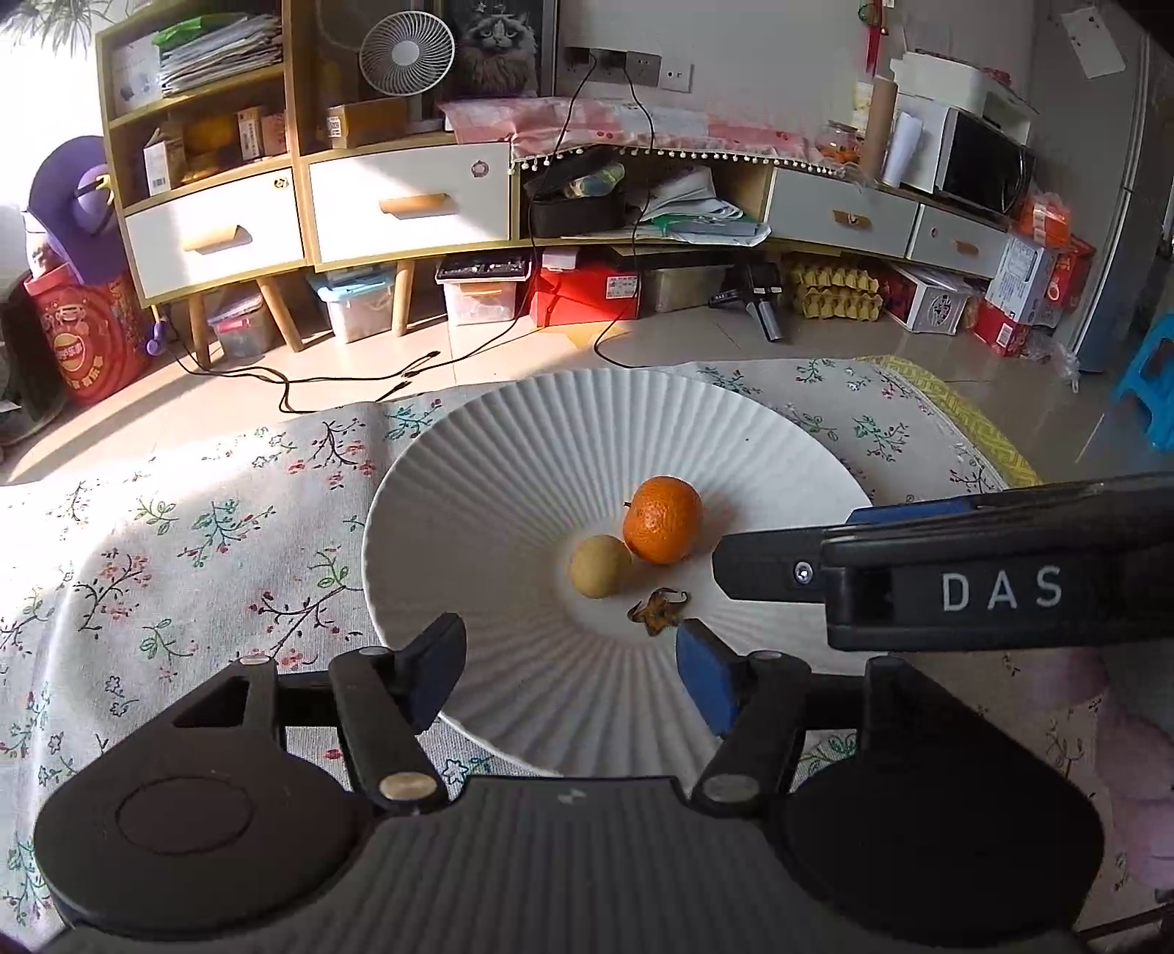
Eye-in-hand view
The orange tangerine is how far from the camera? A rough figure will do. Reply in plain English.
0.22 metres from the camera.
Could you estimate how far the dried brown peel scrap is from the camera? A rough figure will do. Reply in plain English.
Somewhere near 0.22 metres.
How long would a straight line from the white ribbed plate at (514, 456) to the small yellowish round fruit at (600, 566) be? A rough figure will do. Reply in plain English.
Straight line: 0.07 metres.
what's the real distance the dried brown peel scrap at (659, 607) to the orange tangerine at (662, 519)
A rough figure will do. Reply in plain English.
Roughly 0.04 metres.
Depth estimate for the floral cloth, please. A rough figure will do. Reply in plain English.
That's 0.23 metres.
